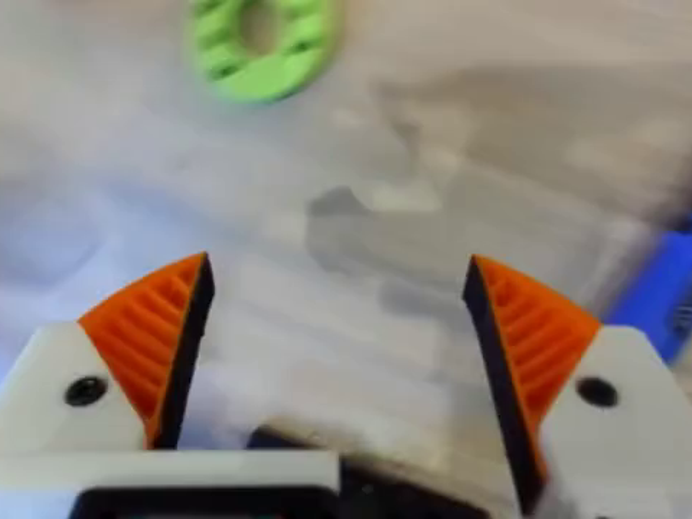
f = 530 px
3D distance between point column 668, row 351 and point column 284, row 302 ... 25.3 centimeters
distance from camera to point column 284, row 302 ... 39.4 centimeters
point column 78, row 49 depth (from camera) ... 36.2 centimeters
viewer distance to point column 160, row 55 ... 35.7 centimeters
